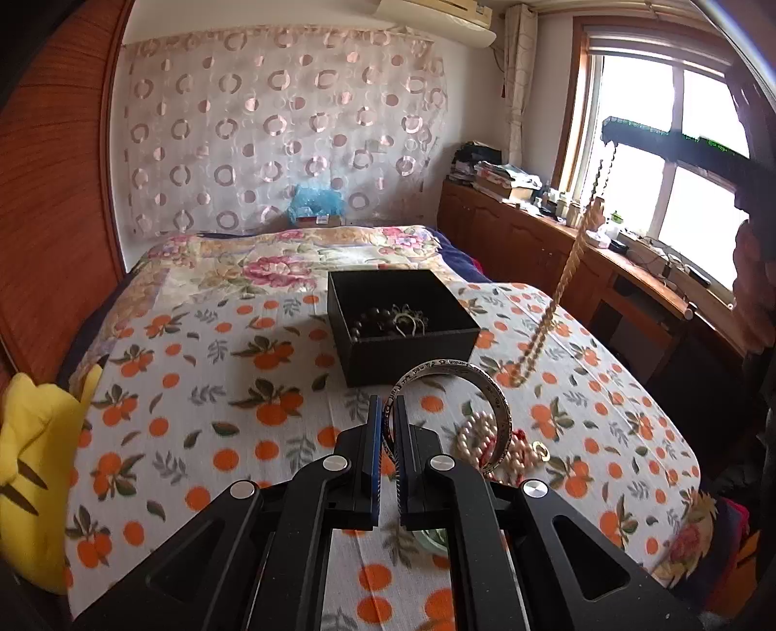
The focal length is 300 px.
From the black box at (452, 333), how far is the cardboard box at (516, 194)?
1749 millimeters
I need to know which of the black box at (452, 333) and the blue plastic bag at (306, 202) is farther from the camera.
the blue plastic bag
